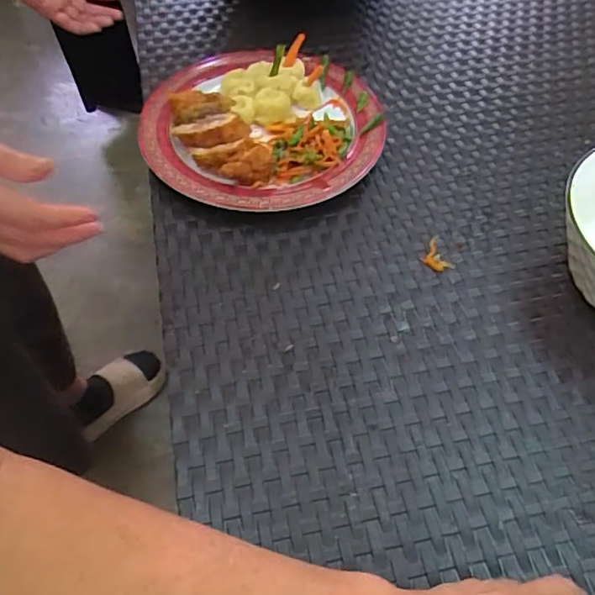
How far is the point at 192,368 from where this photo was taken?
1.443 ft

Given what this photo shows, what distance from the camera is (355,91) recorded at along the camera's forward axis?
2.059 feet

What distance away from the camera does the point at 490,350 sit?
1.488ft

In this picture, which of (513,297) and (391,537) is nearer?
(391,537)

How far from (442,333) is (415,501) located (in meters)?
0.142

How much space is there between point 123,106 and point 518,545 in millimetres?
1659

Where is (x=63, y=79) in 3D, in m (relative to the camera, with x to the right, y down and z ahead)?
(-0.711, -0.662, 1.694)

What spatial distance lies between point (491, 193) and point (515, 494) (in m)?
0.302

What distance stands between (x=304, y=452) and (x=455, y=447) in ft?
0.361

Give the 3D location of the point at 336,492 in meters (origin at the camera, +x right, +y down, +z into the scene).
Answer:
(0.027, 0.135, 0.386)

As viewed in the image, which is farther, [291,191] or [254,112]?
[254,112]

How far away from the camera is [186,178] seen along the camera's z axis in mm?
517

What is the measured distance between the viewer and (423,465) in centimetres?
39.8

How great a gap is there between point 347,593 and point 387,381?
20.9cm

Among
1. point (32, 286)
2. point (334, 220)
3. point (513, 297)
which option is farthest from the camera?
point (32, 286)

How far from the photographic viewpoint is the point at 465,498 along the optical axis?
38.5cm

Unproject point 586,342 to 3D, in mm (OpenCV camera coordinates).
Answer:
(238, 37, 460)

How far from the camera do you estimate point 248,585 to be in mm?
243

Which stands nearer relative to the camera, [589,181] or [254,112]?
[589,181]

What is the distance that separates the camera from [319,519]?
1.229ft

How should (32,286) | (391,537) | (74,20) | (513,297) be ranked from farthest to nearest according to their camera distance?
(32,286) → (74,20) → (513,297) → (391,537)

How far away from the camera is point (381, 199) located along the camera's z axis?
55.0cm

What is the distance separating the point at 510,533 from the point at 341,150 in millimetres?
370
